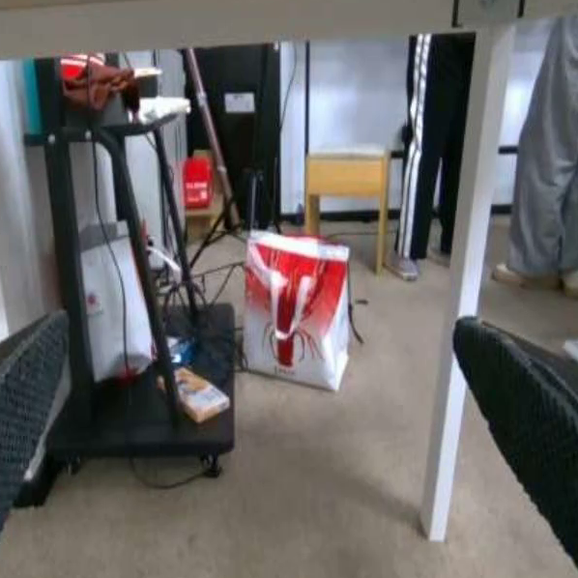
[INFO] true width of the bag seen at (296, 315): 0.3 metres
